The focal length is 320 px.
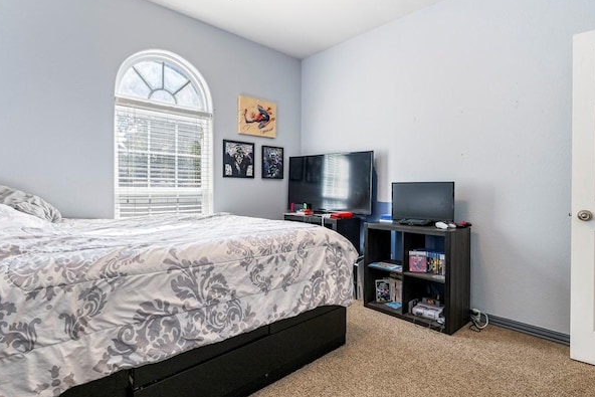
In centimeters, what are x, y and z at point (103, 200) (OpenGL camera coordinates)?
(-163, -2, -268)

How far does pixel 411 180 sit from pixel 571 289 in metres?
1.42

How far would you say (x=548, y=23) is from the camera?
2.31 m

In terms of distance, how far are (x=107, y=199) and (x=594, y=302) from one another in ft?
11.5

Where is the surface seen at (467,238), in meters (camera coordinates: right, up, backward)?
(1.38, -0.32, -2.64)

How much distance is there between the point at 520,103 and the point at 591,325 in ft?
5.10

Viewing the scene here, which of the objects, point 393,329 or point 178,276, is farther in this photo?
point 393,329

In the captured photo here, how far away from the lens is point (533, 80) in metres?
2.38

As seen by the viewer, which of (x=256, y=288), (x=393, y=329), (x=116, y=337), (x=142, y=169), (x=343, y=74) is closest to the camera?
(x=116, y=337)

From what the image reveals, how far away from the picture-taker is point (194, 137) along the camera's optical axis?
130 inches

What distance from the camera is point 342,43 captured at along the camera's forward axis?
12.1ft

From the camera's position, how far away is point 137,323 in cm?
120

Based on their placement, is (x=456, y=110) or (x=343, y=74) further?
(x=343, y=74)

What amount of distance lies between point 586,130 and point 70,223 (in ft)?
11.0

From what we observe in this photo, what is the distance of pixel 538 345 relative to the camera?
88.5 inches

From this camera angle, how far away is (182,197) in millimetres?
3233

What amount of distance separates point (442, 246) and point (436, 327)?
0.69 metres

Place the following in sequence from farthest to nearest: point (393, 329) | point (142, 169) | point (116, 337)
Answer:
1. point (142, 169)
2. point (393, 329)
3. point (116, 337)

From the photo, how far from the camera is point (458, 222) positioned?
275 cm

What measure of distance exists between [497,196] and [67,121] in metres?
3.41

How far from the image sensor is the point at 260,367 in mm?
1659

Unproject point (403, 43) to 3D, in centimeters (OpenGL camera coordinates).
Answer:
(103, 151, -313)
